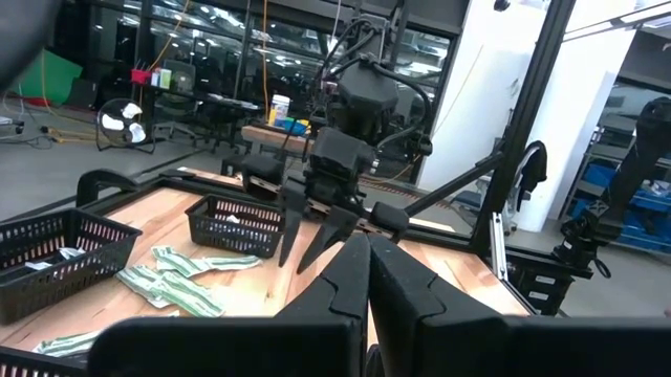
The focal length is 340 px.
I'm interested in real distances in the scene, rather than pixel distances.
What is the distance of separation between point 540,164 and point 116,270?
294.7 centimetres

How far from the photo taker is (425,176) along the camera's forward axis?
3.667m

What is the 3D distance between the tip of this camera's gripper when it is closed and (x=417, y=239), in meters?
0.670

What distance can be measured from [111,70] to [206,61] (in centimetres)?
106.2

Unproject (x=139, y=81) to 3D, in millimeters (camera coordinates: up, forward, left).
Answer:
(1121, 3411, 2004)

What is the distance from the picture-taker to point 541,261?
761 millimetres

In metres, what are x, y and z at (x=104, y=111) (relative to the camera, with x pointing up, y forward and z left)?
(0.811, 3.398, 2.359)

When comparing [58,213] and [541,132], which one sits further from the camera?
[541,132]

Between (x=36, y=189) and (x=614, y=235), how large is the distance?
3.248 meters

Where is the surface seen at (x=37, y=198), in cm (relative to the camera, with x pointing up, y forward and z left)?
(-4.6, 228.5, 204.5)

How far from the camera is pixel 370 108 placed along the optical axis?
353mm

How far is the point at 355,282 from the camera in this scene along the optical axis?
71 millimetres

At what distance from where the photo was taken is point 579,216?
0.772 meters

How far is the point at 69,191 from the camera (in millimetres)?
2506

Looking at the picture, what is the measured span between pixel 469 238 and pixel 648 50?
4.168 metres

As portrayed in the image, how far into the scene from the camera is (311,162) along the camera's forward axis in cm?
35.8

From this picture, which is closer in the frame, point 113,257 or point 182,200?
point 113,257

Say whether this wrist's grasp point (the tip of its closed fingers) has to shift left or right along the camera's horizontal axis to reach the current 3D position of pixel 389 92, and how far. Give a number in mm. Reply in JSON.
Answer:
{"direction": "right", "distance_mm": 45}

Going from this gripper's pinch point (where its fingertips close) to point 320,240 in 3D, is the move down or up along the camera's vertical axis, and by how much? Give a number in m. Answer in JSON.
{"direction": "down", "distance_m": 0.035}

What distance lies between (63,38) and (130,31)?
2.382 feet

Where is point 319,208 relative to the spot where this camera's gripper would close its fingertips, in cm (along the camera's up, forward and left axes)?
(0.0, 26.7, 3.1)

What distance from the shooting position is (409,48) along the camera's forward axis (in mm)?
3551

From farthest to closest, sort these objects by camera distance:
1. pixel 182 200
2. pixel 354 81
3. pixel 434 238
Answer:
pixel 434 238
pixel 182 200
pixel 354 81

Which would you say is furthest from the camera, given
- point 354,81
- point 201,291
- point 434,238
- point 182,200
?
point 434,238

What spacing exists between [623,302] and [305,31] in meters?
3.685

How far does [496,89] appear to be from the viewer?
137.40 inches

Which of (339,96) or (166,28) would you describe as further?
(166,28)
